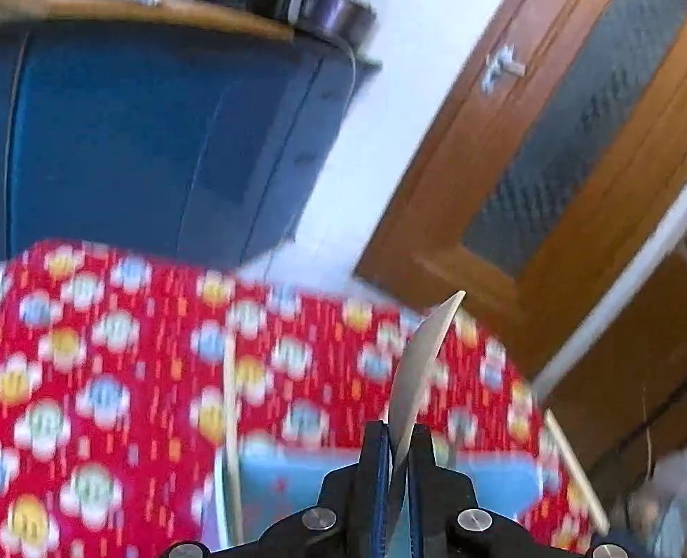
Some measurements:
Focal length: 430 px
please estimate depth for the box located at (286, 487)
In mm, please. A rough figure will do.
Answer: 188
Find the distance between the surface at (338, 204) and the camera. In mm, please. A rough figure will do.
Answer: 1659
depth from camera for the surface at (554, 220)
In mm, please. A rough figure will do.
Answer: 1370
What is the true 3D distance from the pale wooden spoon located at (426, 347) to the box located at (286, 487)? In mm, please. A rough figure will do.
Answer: 117
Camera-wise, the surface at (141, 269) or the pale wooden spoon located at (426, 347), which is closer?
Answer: pale wooden spoon located at (426, 347)
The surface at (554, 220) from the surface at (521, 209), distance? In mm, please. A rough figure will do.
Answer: 124
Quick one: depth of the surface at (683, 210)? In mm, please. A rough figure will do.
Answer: 1140
